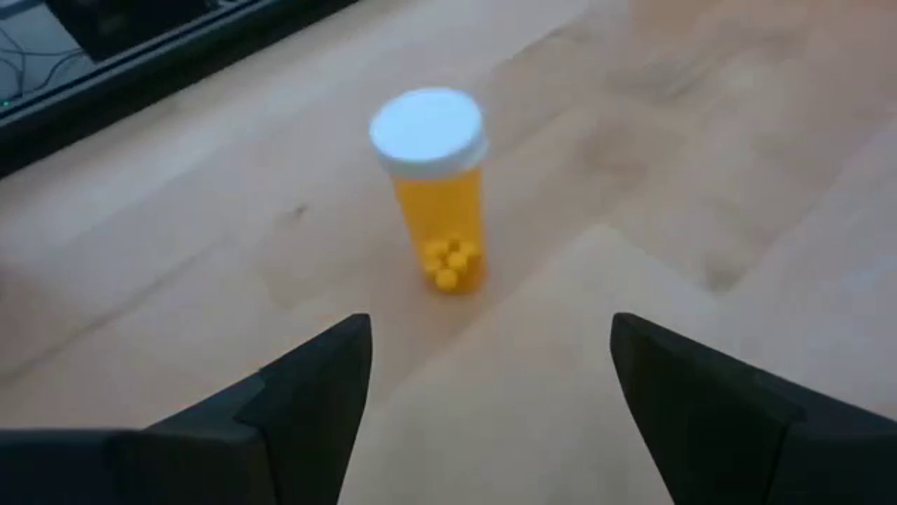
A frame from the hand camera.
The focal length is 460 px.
[request] How much distance separates the camera from the orange medicine bottle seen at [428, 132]? Tell me briefly.
[reply] Estimated at 4.1 inches.
[request] sideways and vertical correction to aim the gripper at the orange medicine bottle? Tell me briefly.
[reply] About 0.6 inches left and 1.8 inches up.
